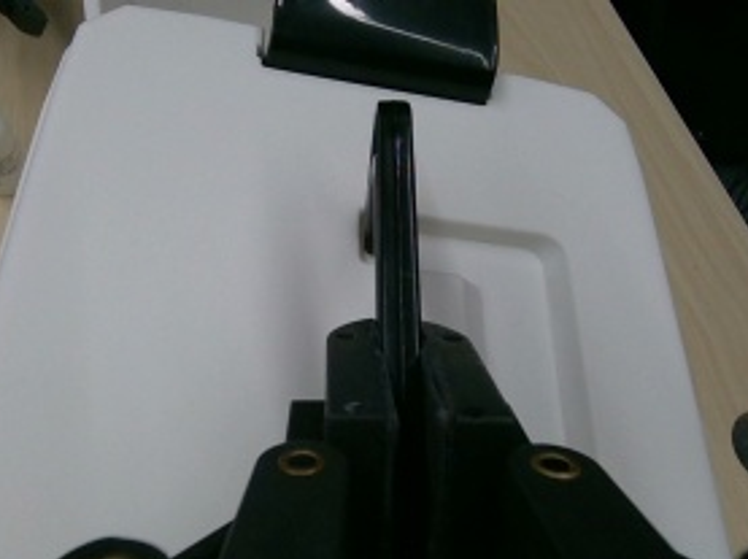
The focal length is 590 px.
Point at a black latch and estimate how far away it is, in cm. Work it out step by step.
Location: (382, 41)
Edges: (260, 52), (498, 52)
Span in the image = 498 − 260 = 238 px
Actual span ≈ 7.1 cm
Depth = focal length × actual span ÷ span in the image = 590 × 7.1 ÷ 238 = 17.6 cm
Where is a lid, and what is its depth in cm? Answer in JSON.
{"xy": [168, 336], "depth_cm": 13.1}
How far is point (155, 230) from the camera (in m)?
0.146
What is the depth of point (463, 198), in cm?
16.8
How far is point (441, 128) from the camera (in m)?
0.177
